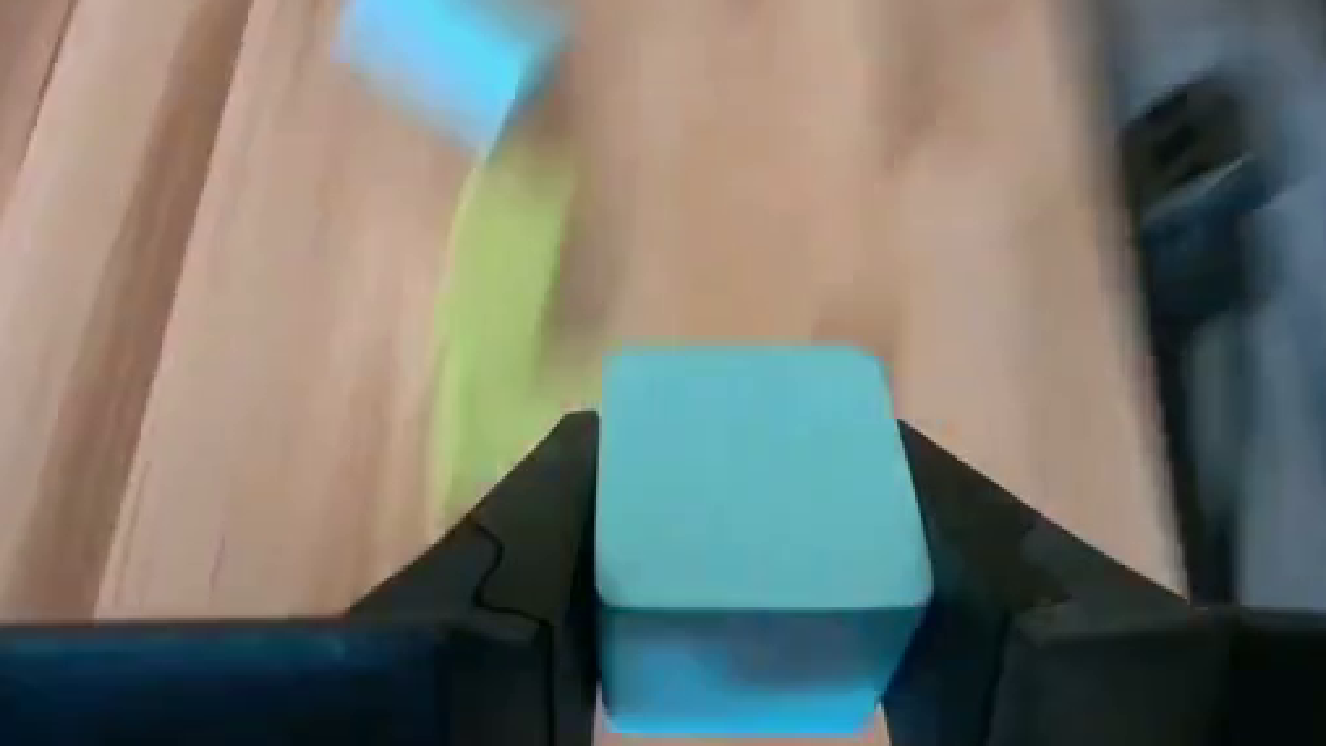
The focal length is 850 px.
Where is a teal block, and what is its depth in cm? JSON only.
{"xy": [762, 550], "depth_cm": 7.6}
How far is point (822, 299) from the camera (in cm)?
28.6
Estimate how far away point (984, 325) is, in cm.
30.3
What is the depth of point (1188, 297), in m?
0.333
